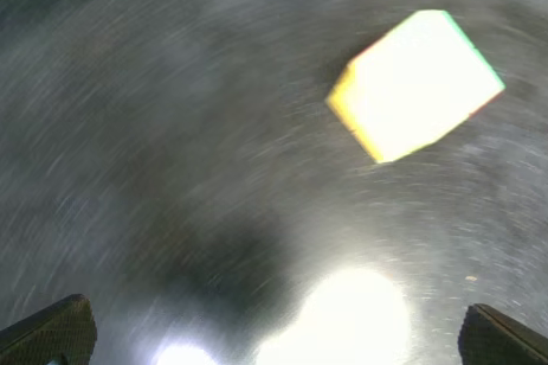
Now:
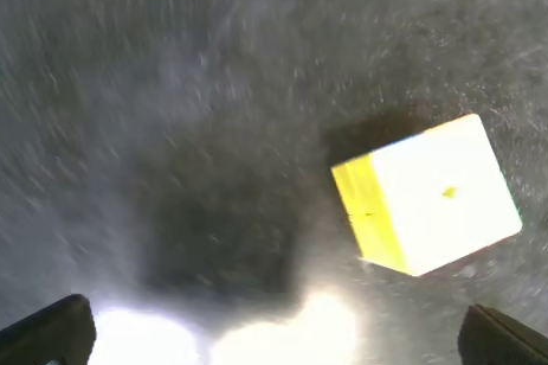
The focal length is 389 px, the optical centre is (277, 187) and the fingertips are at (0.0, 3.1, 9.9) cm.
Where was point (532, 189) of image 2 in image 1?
[500, 68]
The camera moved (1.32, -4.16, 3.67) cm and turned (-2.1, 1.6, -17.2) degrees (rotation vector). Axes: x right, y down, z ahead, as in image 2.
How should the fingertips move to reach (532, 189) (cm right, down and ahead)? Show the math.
Match in image 1: (500, 68)
Lens distortion: small
Corrected for the turn = (500, 68) rotated by (2.1, -1.6, 17.2) degrees = (515, 124)
Disparity in y = 124 − 189 = -65 px
Pixels from centre = 124 − 187 = -63 px
Depth = (focal length × move down − pixels from centre × move ahead) / disparity = (389 × (-4.16) − (-63) × 3.67) / (-65) = (-1618.24 − (-231.21)) / (-65) = -1387.03 / (-65) = 21.3 cm
Right of the camera ≈ 14.1 cm
Down from the camera ≈ 0.1 cm
Offset = (right, down, depth) − fingertips = (14.1, 0.1, 21.3) − (0.0, 3.1, 9.9) = (14.1, -3.0, 11.4) cm
Between the fingers? no
